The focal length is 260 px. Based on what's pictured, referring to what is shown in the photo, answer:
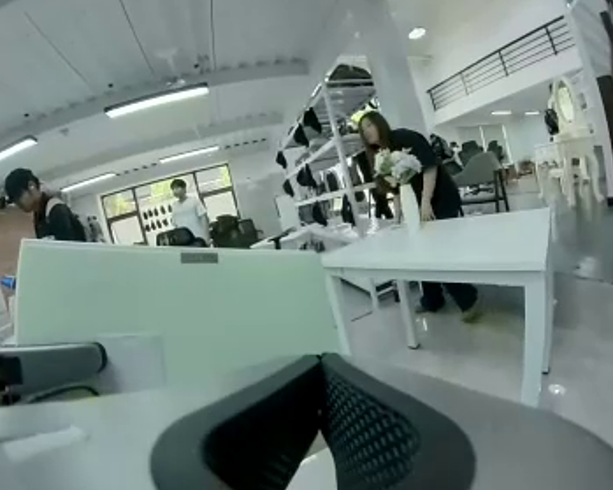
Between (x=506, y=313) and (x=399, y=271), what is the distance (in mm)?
1285

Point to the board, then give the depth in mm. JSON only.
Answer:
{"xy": [174, 306], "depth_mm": 239}

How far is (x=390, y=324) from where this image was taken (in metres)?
1.884

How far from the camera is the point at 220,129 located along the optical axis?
14.784ft

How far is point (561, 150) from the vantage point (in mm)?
2042

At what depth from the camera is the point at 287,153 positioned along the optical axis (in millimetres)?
3804

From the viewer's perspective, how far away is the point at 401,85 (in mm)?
1798

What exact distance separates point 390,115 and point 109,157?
4762mm

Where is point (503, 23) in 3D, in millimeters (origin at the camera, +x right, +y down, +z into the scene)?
(4841, -5473, 4311)

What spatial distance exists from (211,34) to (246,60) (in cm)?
72.7

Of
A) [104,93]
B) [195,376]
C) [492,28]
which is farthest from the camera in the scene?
[492,28]

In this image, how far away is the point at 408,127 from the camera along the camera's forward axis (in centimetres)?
184.0

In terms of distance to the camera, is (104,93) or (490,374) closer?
(490,374)

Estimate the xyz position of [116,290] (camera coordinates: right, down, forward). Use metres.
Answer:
(-0.168, 0.042, 0.210)

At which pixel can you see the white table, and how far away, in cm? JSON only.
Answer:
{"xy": [464, 250], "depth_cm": 68.0}

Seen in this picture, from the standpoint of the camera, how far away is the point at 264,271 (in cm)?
31.6

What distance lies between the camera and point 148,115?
3.345 meters

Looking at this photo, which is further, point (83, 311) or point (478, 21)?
point (478, 21)

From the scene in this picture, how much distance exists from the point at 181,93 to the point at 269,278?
3075mm
